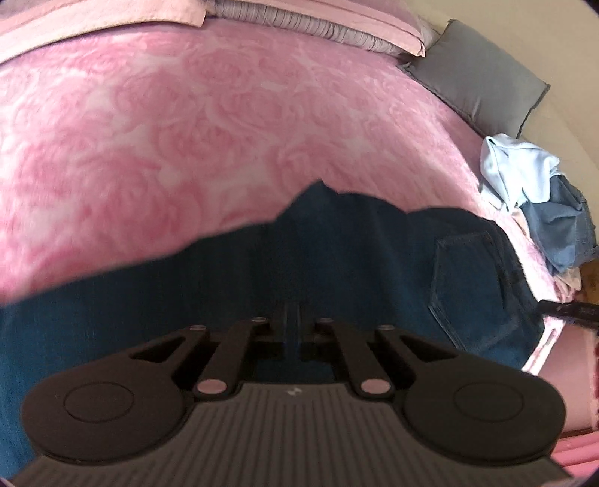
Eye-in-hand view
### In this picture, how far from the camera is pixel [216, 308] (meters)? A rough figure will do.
0.17 meters

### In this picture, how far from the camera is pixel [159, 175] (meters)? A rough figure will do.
0.24 meters

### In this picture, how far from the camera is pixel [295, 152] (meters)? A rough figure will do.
0.32 meters

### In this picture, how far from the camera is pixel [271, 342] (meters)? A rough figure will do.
0.09 meters

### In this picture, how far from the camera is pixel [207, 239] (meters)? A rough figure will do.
0.19 meters

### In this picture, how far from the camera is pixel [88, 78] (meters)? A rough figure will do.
0.27 meters

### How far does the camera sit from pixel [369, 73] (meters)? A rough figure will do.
0.57 meters

